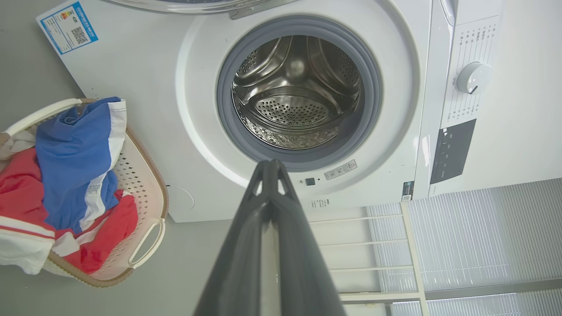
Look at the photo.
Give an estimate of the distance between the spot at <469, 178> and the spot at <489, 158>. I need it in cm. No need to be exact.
7 cm
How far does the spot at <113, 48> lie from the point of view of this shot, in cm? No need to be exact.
41 cm
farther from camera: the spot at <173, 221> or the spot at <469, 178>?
The spot at <173, 221>
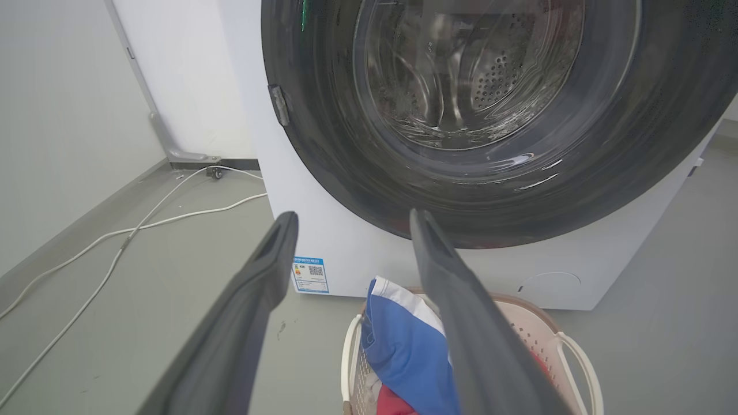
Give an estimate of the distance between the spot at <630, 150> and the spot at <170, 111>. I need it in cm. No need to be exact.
129 cm
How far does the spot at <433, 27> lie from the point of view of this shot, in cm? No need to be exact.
33 cm
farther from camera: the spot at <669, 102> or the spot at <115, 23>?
The spot at <115, 23>
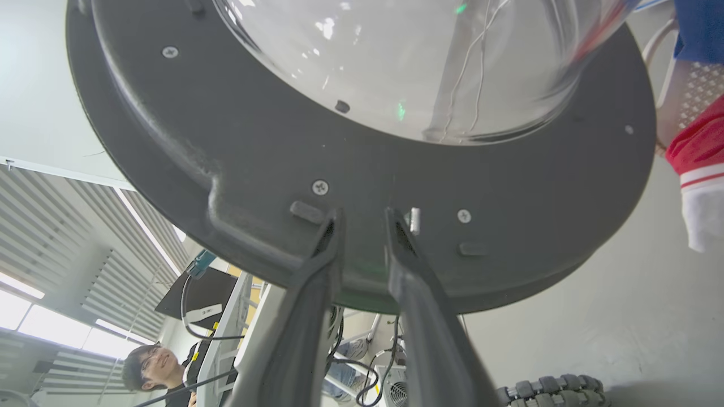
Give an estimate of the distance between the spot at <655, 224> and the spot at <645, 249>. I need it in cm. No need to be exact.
4 cm
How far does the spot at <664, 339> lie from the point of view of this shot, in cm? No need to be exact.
38 cm
